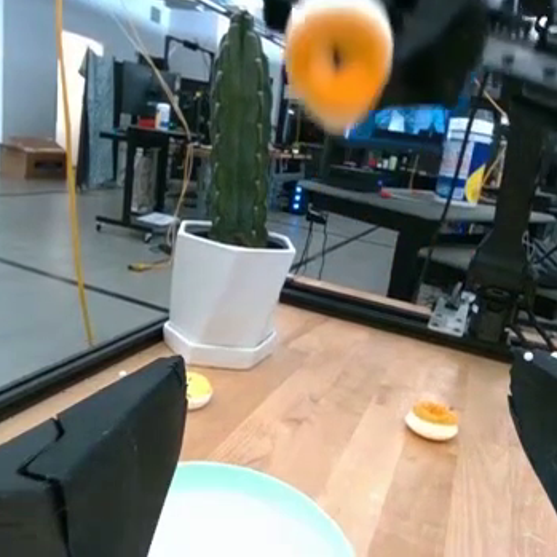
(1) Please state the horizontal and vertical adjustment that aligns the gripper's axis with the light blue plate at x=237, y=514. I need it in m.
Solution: 0.051 to the left, 0.213 down
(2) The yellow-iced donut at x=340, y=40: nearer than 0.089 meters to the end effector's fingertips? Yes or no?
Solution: No.
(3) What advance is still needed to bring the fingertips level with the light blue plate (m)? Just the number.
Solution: 0.173
